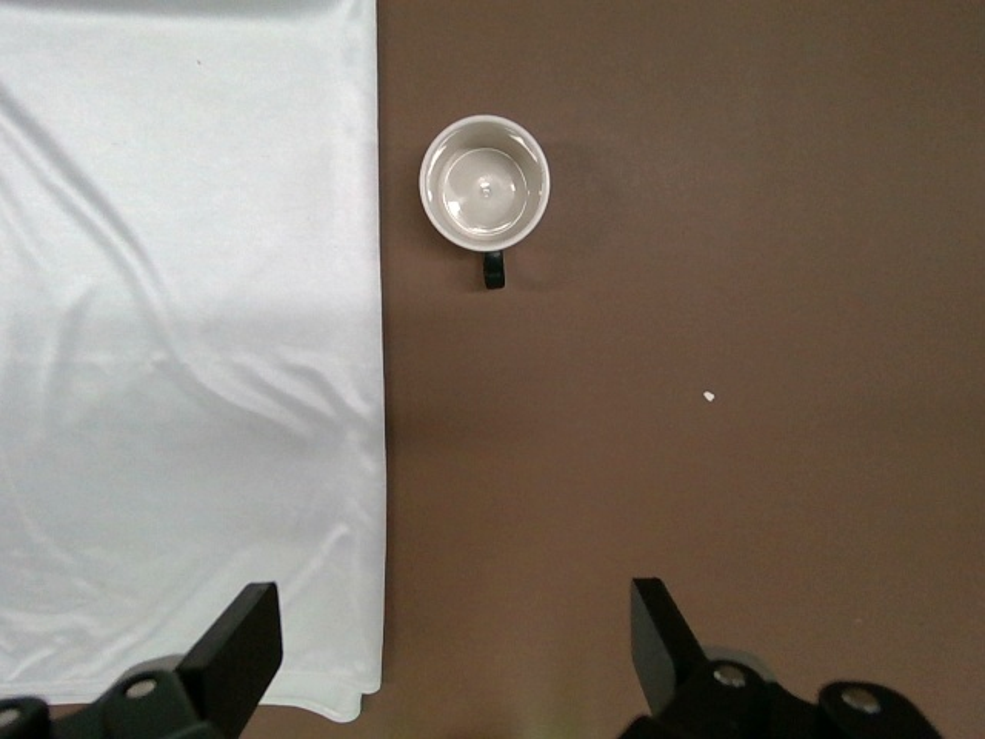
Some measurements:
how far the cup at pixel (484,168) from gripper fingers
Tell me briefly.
The distance from the fingertips to the cup at pixel (484,168) is 41.6cm.
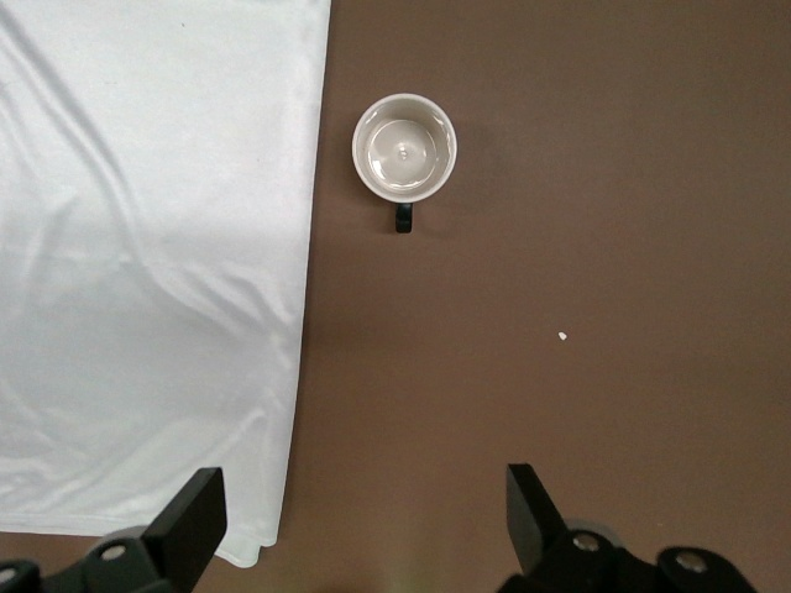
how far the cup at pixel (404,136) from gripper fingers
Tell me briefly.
The distance from the fingertips to the cup at pixel (404,136) is 41.6cm.
